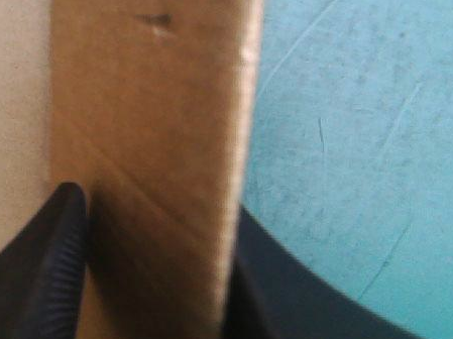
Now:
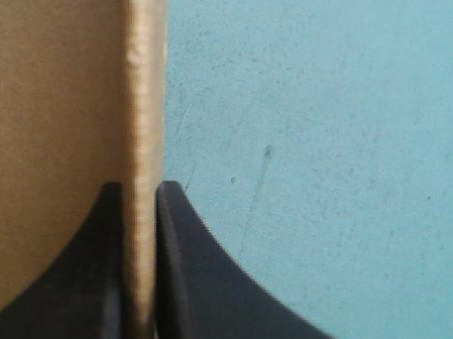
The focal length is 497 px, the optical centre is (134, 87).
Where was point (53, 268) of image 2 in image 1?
on the gripper
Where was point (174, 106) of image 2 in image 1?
[379, 90]
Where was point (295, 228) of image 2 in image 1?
out of view
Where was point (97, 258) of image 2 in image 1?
on the gripper
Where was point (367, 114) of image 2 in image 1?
out of view
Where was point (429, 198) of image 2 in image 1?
out of view
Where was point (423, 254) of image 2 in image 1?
out of view
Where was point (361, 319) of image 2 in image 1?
out of view
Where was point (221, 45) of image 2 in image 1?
out of view
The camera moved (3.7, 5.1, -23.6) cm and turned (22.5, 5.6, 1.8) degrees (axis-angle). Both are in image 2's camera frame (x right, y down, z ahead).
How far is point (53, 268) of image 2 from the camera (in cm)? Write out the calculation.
Match in image 1: it moves with the camera, so can't triangulate
Estimated depth ~ 8.2 cm
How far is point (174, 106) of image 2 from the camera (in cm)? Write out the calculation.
Match in image 1: (379, 90)
Lens distortion: small
Without the rotation = (379, 90) rotated by (-22.5, -5.6, -1.8) degrees = (341, 284)
Parallax in y = 284 - 106 = 178 px
Pixels from centre = 284 - 87 = 197 px
Depth = (focal length * move down - pixels from centre * move ahead) / parallax = (497 * 5.1 - 197 * (-23.6)) / 178 = (2534.7 - (-4649.2)) / 178 = 7183.9 / 178 = 40.4 cm
